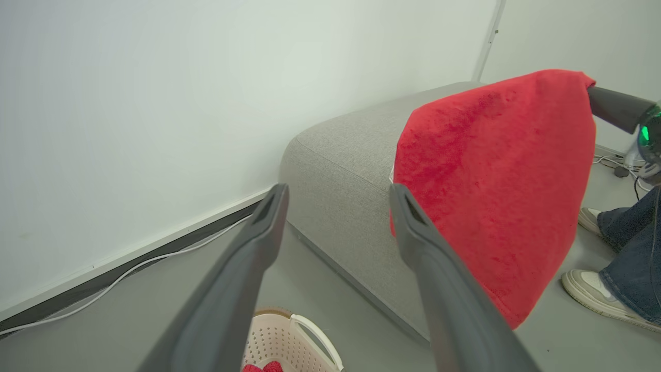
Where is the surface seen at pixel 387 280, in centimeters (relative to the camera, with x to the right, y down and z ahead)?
(9.8, 17.2, 42.8)

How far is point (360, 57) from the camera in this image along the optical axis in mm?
785

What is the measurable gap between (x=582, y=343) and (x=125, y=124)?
1.017 metres

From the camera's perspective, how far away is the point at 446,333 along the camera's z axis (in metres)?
0.062

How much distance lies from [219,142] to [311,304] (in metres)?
0.420

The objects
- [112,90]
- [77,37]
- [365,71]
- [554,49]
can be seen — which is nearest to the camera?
[77,37]

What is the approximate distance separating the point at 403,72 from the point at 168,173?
90.4cm

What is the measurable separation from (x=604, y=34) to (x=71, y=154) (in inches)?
74.08

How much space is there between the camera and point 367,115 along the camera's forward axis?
61.5 cm

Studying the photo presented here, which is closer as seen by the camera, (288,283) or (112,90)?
(112,90)

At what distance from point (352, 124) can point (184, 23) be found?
0.367 meters

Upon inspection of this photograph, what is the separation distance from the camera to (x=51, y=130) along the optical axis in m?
0.362

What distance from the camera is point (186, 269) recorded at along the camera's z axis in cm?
57.8

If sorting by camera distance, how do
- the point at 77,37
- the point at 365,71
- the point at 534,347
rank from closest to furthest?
1. the point at 77,37
2. the point at 534,347
3. the point at 365,71

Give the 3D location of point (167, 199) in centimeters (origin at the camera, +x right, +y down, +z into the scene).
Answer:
(-36.0, 4.4, 55.3)

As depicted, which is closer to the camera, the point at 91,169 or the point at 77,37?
the point at 77,37

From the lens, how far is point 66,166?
1.298ft

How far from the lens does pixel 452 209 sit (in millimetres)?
251

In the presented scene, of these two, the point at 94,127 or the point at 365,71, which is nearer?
the point at 94,127

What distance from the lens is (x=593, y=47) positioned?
1077mm

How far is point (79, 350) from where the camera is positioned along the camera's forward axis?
0.415 m

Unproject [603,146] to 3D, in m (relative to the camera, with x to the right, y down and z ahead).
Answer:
(1.439, -0.171, 1.247)

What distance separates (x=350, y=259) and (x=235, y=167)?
0.378m
